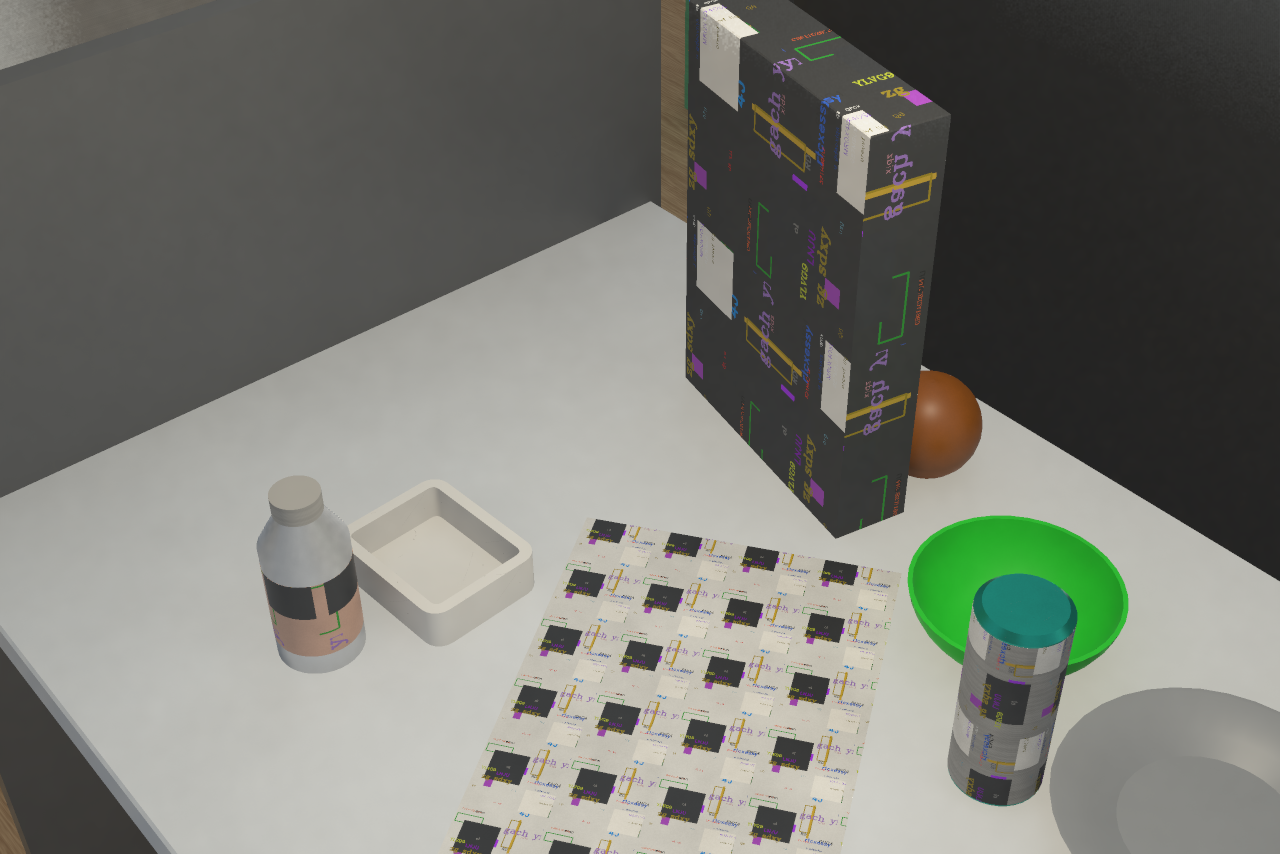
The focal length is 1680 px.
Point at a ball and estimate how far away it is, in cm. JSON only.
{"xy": [943, 426], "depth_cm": 109.6}
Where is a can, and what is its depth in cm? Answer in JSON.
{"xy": [1010, 688], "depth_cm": 86.5}
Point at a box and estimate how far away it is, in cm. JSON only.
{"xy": [809, 251], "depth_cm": 101.0}
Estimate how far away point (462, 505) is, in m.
1.085
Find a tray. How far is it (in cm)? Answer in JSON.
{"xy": [439, 561], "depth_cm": 108.1}
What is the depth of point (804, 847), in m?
0.908
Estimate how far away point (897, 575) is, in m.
1.071
